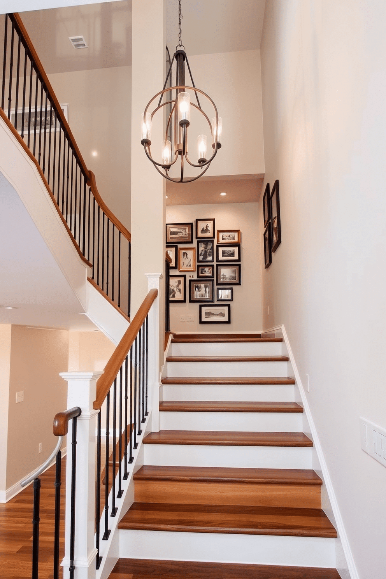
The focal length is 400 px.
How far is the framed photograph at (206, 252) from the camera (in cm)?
637.1
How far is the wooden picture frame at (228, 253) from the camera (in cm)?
631.2
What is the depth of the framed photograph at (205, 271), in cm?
631.6
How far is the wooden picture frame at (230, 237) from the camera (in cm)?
634.8
